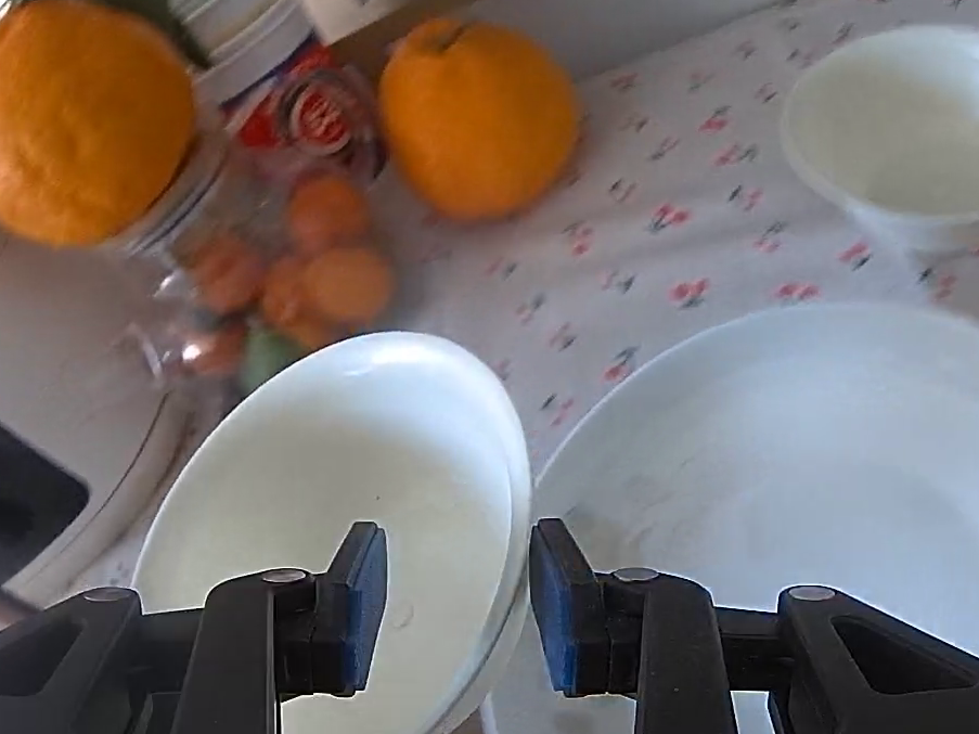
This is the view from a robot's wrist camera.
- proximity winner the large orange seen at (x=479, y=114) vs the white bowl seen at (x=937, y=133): the white bowl
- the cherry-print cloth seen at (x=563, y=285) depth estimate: 35 cm
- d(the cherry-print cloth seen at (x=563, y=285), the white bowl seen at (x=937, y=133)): 18 cm
